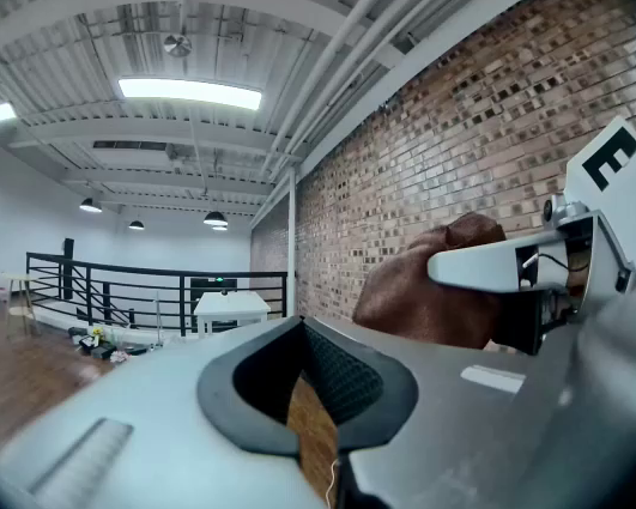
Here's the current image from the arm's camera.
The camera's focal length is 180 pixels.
Pixel (x=252, y=161): how much farther than pixel (x=220, y=120), in metres? around 1.03 metres
Depth-wise, which is further back, pixel (x=370, y=243) or pixel (x=201, y=156)? pixel (x=201, y=156)
What distance separates pixel (x=206, y=80) from the camera, in metres? around 0.78 metres
Please tell me the depth of pixel (x=318, y=158) as seen from the camera. In metres, please. around 2.10 metres
Pixel (x=286, y=139) — depth, in metres? around 2.36 metres
Tell me the distance between pixel (x=370, y=243) and pixel (x=206, y=80). In metres, please. around 1.73 metres
From pixel (x=220, y=120), how far is pixel (x=252, y=161), in metres? around 1.04 metres
